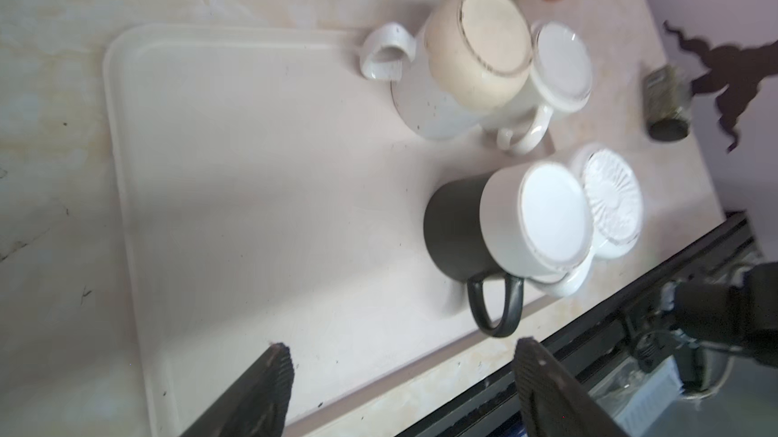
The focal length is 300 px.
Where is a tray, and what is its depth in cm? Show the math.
Pixel: (278, 175)
Edges: (297, 30), (345, 395)
Span in the image = √((345 − 297)² + (395 − 30)²) = 368 px
Physical span ≈ 26.5 cm
Distance from the camera = focal length × physical span / span in the image = 300 × 26.5 / 368 = 21.6 cm
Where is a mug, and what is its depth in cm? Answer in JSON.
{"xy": [457, 72], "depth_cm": 20.9}
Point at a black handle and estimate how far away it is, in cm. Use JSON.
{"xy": [511, 315], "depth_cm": 21.1}
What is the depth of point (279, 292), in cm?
21.0
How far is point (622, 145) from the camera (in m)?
0.422
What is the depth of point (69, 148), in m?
0.181
